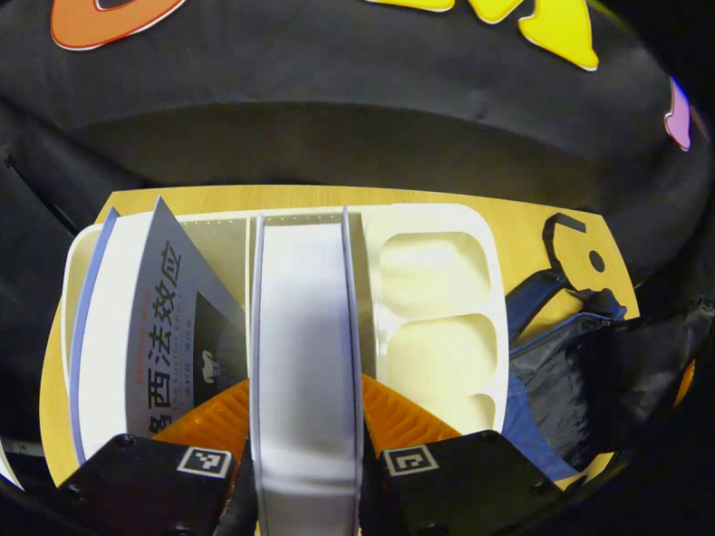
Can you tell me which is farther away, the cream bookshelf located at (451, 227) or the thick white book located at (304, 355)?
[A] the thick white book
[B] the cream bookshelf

B

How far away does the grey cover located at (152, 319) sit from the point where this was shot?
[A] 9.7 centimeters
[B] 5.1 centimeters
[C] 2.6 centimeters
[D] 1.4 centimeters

A

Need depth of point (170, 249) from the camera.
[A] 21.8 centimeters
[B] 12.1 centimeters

B

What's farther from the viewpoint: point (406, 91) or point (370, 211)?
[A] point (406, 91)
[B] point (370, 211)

A

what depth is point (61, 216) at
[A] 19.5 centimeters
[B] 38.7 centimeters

B

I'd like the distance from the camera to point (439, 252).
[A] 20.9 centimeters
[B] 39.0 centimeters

A

